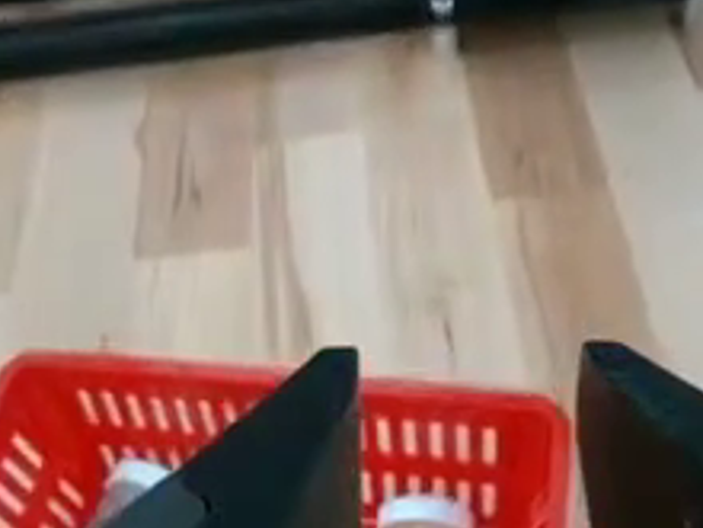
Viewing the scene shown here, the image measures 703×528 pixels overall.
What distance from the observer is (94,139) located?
0.42m

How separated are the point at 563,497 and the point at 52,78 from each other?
29.9 cm

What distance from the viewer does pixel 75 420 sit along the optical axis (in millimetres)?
295

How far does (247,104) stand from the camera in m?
0.42

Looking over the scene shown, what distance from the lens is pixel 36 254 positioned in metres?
0.38

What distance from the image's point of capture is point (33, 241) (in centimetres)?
38.8

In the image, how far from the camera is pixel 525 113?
399 millimetres

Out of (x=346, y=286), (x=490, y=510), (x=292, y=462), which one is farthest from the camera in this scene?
(x=346, y=286)

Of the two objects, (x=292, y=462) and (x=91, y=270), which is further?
(x=91, y=270)

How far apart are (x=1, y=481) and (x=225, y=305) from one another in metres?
0.10

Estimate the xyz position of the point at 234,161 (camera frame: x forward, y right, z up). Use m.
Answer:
(0.401, -0.045, 0.040)

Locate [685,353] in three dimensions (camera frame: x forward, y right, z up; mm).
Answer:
(327, 106, -28)

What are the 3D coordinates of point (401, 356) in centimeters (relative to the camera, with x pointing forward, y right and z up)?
(33.9, 1.6, -3.0)

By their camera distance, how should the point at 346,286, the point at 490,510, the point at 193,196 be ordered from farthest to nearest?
the point at 193,196
the point at 346,286
the point at 490,510

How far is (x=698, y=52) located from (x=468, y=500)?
22.1cm

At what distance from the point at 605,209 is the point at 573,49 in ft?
0.28

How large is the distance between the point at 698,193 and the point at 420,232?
0.329 ft

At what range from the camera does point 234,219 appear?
0.38 m

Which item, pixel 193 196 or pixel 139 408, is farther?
pixel 193 196

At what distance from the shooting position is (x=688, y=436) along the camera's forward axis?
80mm

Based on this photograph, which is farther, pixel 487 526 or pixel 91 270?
pixel 91 270

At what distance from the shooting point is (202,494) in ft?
0.24

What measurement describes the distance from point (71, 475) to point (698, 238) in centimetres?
21.8
